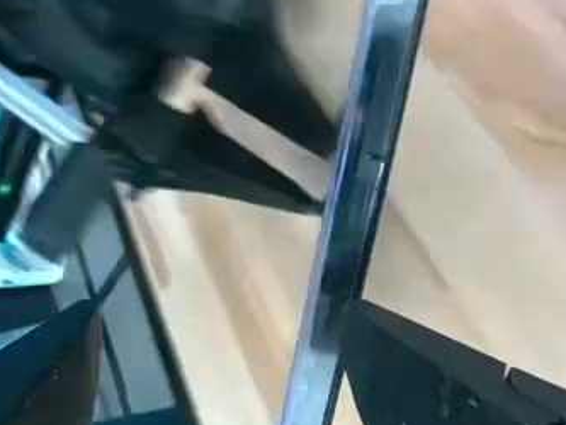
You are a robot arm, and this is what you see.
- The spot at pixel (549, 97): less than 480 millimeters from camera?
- yes
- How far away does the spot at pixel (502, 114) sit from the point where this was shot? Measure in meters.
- ~0.213 meters
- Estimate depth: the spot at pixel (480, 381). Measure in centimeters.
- ~7.8 centimeters
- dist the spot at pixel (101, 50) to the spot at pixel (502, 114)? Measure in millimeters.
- ~141 millimeters
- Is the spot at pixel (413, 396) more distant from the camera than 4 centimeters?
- yes
